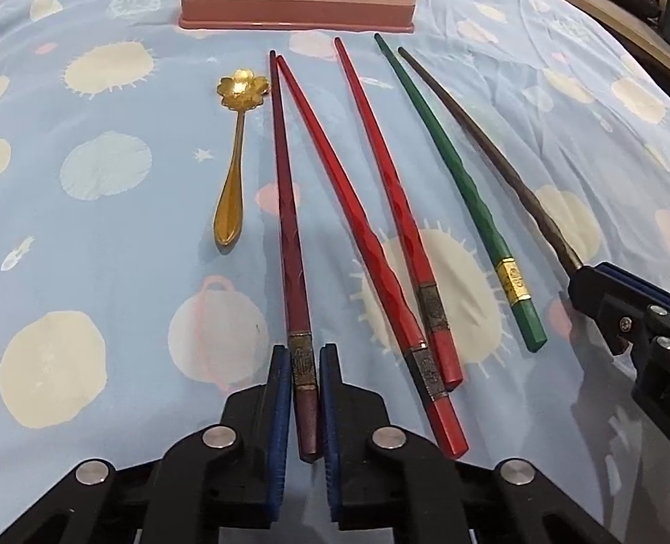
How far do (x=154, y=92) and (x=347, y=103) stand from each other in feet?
0.37

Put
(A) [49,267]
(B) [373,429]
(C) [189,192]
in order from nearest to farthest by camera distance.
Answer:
(B) [373,429] → (A) [49,267] → (C) [189,192]

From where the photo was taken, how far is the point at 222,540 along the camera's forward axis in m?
0.10

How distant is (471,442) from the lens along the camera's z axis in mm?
127

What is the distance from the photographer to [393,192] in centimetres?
18.2

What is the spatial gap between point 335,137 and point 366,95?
0.152ft

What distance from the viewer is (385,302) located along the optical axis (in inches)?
5.97

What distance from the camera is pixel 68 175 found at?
16.8 centimetres

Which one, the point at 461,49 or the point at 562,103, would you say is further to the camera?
the point at 461,49

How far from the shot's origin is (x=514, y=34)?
326 mm

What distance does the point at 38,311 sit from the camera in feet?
0.42

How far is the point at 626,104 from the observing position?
11.40 inches

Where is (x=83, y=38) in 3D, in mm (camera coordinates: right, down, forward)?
(-191, -178, 241)

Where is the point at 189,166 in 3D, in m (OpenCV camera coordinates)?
(-0.067, -0.049, 0.181)

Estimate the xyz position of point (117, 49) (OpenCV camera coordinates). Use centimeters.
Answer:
(-15.1, -15.5, 23.3)

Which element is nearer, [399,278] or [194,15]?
[399,278]

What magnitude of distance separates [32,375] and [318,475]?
10.4 centimetres

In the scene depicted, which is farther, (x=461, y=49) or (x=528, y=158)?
(x=461, y=49)

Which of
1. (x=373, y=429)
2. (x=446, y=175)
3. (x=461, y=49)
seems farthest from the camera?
(x=461, y=49)

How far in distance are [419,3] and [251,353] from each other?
13.99 inches

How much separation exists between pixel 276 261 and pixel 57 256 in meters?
0.09

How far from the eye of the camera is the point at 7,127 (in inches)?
7.06

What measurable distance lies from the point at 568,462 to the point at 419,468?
98mm
